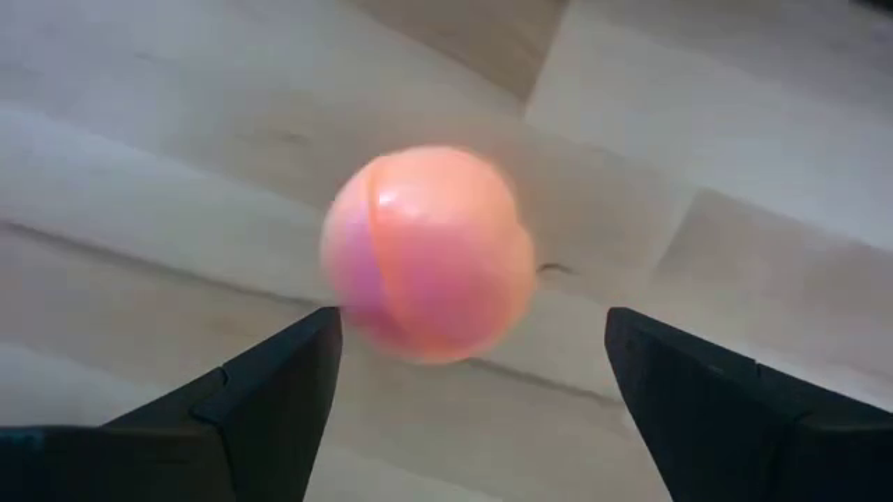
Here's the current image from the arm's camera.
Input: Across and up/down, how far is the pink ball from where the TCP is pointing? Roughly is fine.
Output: 15 mm left and 7 mm up
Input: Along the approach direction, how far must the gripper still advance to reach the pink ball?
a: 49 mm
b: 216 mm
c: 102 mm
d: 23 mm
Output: d
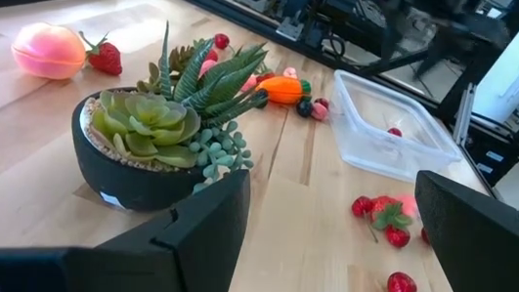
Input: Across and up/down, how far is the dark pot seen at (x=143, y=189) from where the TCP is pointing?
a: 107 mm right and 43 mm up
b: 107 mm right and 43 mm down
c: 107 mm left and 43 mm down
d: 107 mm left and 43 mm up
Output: c
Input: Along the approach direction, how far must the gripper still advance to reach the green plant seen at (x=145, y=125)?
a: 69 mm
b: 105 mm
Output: a
